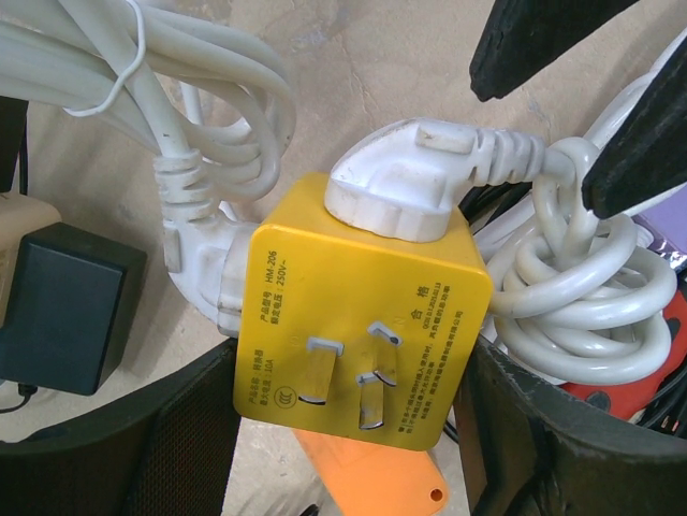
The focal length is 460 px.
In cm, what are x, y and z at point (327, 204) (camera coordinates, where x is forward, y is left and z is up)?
(11.9, 0.4, 1.4)

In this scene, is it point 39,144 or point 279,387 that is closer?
point 279,387

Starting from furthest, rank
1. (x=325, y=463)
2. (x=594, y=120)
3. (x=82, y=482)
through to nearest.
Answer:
1. (x=594, y=120)
2. (x=325, y=463)
3. (x=82, y=482)

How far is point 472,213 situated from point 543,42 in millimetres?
129

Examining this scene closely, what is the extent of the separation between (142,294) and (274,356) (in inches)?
6.65

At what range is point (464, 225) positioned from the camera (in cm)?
12.9

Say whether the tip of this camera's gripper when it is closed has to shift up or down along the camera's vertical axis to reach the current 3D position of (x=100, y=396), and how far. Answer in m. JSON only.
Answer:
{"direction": "down", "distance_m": 0.050}

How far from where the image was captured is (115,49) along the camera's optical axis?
0.343 ft

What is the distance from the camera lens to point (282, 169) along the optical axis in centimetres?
26.0

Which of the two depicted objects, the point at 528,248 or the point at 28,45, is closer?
the point at 28,45

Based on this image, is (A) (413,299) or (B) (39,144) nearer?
(A) (413,299)

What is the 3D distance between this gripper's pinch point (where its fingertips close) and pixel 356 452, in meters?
0.090

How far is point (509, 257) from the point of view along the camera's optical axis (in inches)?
5.02

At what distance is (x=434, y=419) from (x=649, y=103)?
91 mm

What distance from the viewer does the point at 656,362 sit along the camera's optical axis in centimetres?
11.2

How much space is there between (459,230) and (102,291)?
0.556 feet

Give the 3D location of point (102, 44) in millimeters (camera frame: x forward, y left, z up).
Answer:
(103, 51, 46)

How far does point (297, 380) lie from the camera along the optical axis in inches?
4.82

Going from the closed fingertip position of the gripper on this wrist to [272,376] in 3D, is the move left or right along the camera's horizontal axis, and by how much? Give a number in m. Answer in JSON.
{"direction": "left", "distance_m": 0.023}

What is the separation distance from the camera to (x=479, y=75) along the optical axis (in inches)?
4.74

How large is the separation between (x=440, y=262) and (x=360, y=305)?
0.022m

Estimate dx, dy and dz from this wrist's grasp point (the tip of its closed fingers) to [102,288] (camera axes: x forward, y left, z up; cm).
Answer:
(6.8, 11.3, 1.2)

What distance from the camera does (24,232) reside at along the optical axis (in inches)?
8.28

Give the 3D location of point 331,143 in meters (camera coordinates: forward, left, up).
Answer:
(0.259, 0.006, 0.064)

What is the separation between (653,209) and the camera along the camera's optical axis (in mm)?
198

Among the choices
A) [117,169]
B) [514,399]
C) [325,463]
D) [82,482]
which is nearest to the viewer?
[82,482]

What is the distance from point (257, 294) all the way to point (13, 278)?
6.25 inches
